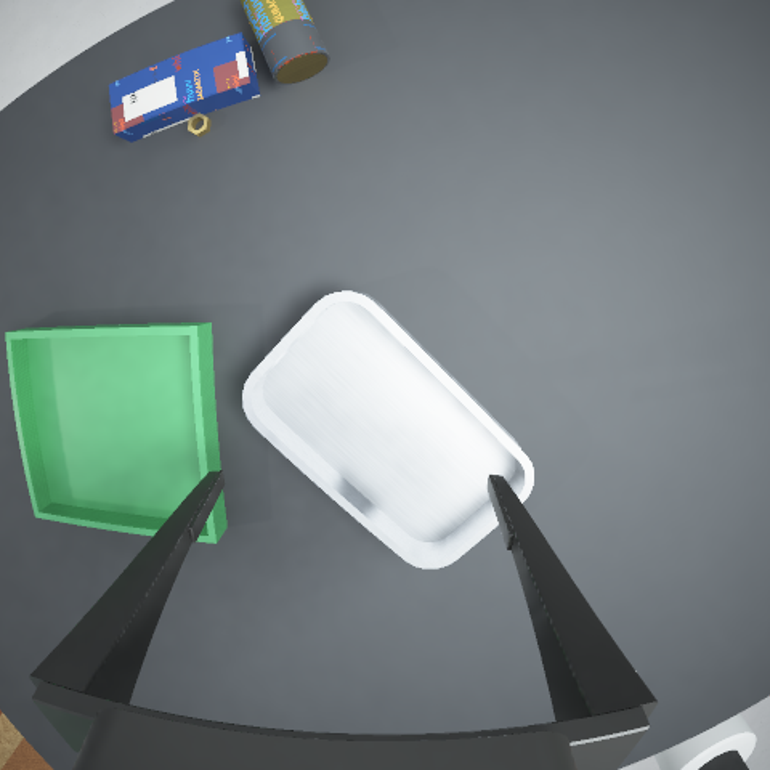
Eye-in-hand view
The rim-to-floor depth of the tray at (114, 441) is 1.4 cm.
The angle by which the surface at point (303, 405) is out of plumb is 90°.
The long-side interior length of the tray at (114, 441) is 10.9 cm.
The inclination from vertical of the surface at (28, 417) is 4°.
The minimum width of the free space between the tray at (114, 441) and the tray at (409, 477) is 2.1 cm.
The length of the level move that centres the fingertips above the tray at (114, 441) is 12.9 cm.
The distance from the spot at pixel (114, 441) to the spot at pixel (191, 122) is 16.2 cm.
